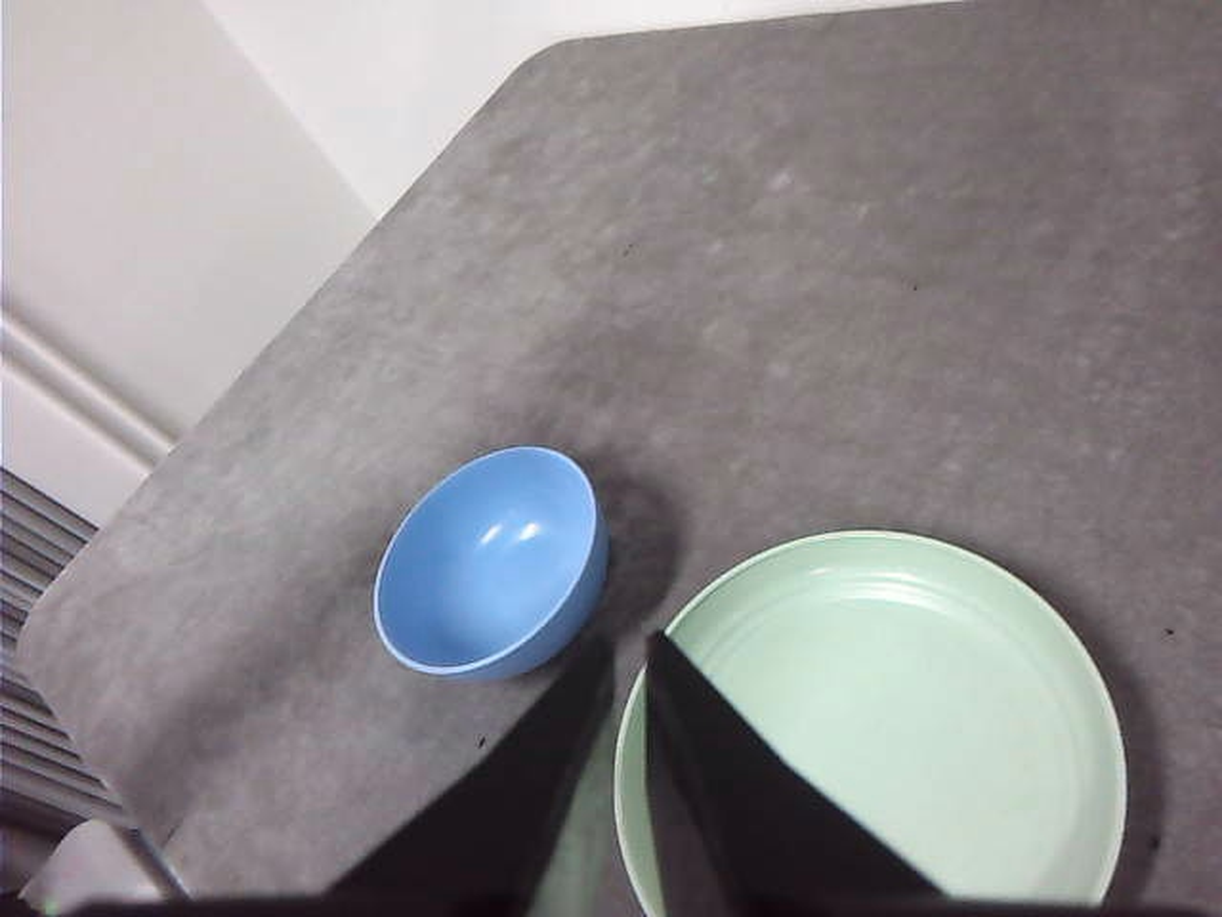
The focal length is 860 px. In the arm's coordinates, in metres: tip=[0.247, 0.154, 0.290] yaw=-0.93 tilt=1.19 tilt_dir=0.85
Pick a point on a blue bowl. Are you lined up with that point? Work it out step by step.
Blue bowl: pixel (491, 558)
Where the gripper would land if it went straight down: below the picture
Error right in the picture ≈ -0.209 m
Error up in the picture ≈ 0.248 m
Picture right, in the arm's axes = (cos(yaw), sin(yaw)) = (cos(-0.93), sin(-0.93)) = (0.598, -0.802)
Picture up, in the arm's axes = (-sin(yaw), cos(yaw)) = (0.802, 0.598)
Move = error right × picture right + error up × picture up = -0.209 × (0.598, -0.802) + 0.248 × (0.802, 0.598) = (0.074, 0.316) m
Goal = tip + move = (0.247, 0.154) + (0.074, 0.316) = (0.321, 0.470) m
Distance to move = √(0.074² + 0.316²) = 0.325 m
Lined up (within 0.02 m)? 0.325 ≥ 0.02, so no
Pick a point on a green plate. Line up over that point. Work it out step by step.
Green plate: pixel (898, 709)
Where the gripper would land if it went straight down: below the picture
Error right in the picture ≈ -0.001 m
Error up in the picture ≈ 0.113 m
Picture right, in the arm's axes = (cos(yaw), sin(yaw)) = (cos(-0.93), sin(-0.93)) = (0.598, -0.802)
Picture up, in the arm's axes = (-sin(yaw), cos(yaw)) = (0.802, 0.598)
Move = error right × picture right + error up × picture up = -0.001 × (0.598, -0.802) + 0.113 × (0.802, 0.598) = (0.090, 0.068) m
Goal = tip + move = (0.247, 0.154) + (0.090, 0.068) = (0.337, 0.222) m
Distance to move = √(0.090² + 0.068²) = 0.113 m
Lined up already (within 0.02 m)? 0.113 ≥ 0.02, so no
